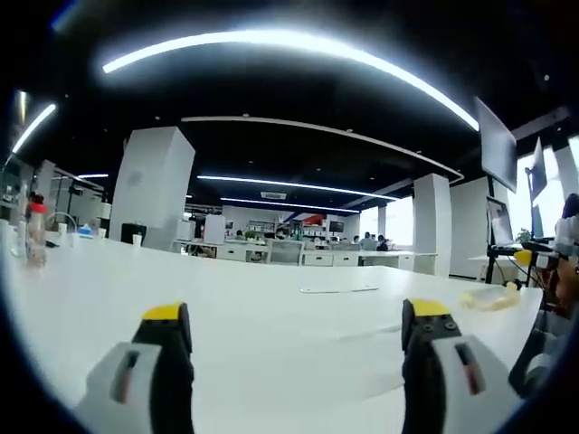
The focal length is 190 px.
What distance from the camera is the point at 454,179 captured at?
378.3cm

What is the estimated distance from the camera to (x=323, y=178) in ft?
16.30

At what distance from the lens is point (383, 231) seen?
5.67m

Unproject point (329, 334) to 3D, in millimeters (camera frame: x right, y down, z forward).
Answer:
(67, 216, 292)

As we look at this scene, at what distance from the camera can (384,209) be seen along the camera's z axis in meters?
5.80

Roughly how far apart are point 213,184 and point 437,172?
6.12 metres

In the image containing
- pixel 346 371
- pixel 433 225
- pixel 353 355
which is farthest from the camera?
pixel 433 225

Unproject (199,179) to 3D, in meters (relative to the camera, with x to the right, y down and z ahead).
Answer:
(-2.749, -1.071, 5.061)

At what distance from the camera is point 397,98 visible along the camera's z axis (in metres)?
1.96

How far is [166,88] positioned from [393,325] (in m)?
3.24

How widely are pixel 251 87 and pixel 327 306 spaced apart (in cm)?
262.1

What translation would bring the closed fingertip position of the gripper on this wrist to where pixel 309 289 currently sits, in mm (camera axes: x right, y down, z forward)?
(61, 203, 493)

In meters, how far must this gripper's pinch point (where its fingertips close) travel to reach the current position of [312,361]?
0.17

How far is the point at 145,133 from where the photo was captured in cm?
239.8

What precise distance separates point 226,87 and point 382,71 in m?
2.01

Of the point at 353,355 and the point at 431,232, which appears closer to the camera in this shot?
the point at 353,355

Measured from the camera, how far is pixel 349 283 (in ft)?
2.38

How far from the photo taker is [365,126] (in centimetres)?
271.8

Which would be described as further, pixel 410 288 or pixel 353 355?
pixel 410 288

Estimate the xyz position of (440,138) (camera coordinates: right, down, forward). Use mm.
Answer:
(2726, -1427, 2520)

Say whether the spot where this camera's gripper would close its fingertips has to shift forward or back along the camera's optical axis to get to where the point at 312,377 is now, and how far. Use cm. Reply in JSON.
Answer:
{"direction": "forward", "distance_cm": 4.5}

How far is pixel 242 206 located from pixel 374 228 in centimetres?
407.1

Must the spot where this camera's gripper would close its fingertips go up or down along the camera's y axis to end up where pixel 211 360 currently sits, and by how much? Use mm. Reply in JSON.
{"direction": "down", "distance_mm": 138}

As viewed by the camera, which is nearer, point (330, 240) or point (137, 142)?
point (137, 142)

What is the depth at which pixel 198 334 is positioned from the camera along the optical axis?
0.773ft

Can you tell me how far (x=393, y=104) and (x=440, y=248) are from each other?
10.658ft

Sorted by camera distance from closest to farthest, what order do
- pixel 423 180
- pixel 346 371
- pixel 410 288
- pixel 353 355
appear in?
pixel 346 371 → pixel 353 355 → pixel 410 288 → pixel 423 180
